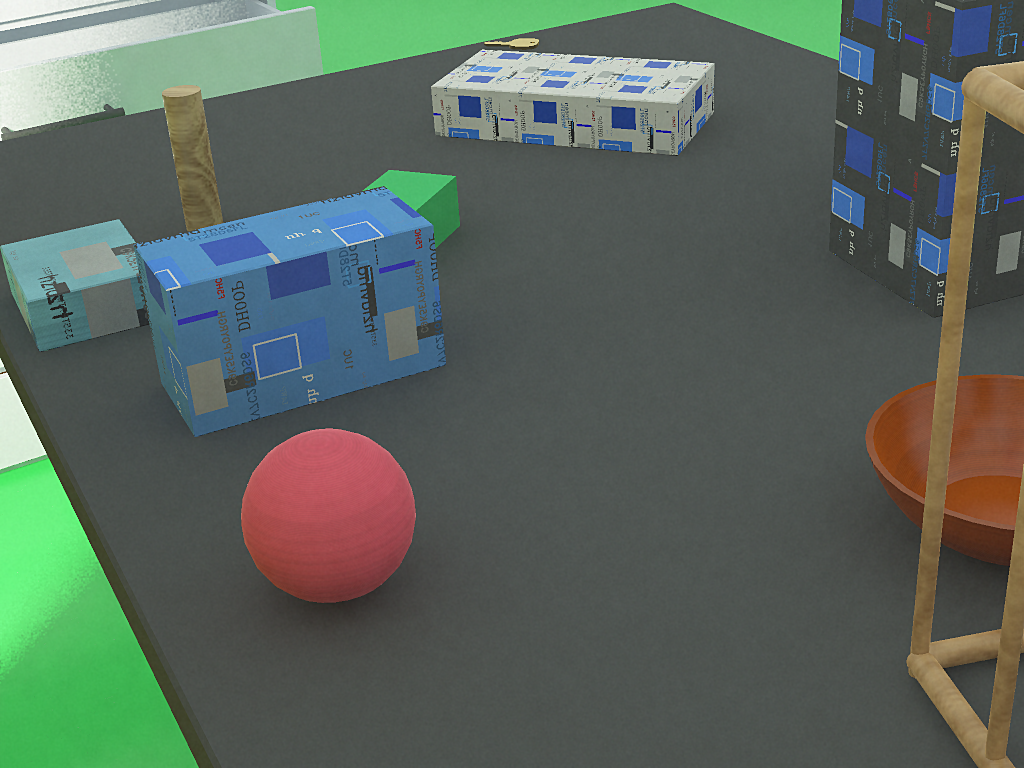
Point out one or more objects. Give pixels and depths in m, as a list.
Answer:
- key (517, 44): 1.213 m

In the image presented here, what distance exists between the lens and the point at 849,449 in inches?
24.96

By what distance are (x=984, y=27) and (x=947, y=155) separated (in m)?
0.062

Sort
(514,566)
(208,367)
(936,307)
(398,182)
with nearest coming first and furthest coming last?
1. (514,566)
2. (208,367)
3. (936,307)
4. (398,182)

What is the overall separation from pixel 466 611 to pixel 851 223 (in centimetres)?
36.0

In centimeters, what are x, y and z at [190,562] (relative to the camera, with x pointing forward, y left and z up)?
(58.9, 13.2, -7.3)

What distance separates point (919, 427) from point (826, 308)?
16.4 cm

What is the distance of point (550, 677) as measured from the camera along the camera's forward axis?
0.514 meters

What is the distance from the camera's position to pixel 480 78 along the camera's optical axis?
1.020 metres

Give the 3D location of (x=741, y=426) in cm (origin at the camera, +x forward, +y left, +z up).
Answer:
(65.7, -10.5, -1.9)

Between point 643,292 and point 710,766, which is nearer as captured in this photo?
point 710,766

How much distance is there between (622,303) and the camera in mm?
775

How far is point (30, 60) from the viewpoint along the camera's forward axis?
5.840ft

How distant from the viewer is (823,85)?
1.078m

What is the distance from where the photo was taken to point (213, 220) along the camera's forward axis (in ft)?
2.940

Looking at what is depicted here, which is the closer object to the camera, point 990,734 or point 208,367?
point 990,734

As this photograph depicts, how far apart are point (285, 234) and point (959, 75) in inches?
12.92

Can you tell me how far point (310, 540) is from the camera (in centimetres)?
52.0
